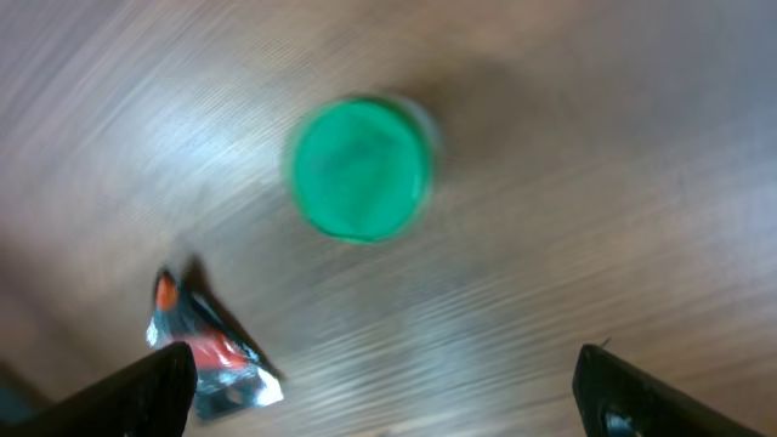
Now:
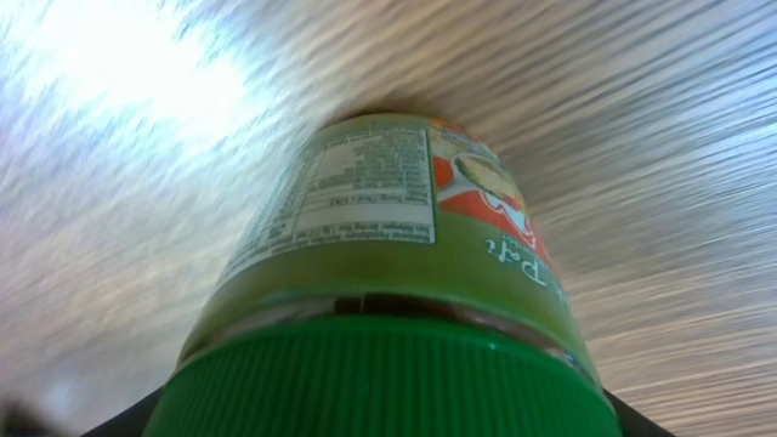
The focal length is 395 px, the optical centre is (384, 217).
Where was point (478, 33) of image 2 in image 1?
out of view
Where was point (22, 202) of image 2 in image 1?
[259, 101]
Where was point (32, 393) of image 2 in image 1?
[212, 261]
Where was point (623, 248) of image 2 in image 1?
[548, 92]
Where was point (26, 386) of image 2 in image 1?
[211, 253]
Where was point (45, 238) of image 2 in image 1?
[262, 124]
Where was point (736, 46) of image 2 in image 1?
out of view
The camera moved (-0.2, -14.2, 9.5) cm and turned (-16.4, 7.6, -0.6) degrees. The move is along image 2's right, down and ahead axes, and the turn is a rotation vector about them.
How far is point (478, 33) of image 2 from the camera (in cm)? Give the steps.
In image 1: out of view, so can't triangulate
Depth ≈ 8.2 cm
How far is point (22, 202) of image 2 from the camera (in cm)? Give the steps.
In image 1: (259, 101)
Lens distortion: small
Without the rotation = (259, 101) rotated by (16.4, -7.6, 0.6) degrees = (177, -51)
Shift in y = -51 - 202 = -253 px
Pixels from centre = -51 - 217 = -268 px
Depth = (focal length · move down - pixels from centre · move ahead) / shift = (395 · (-14.2) - (-268) · 9.5) / (-253) = (-5609 - (-2546)) / (-253) = -3063 / (-253) = 12.1 cm
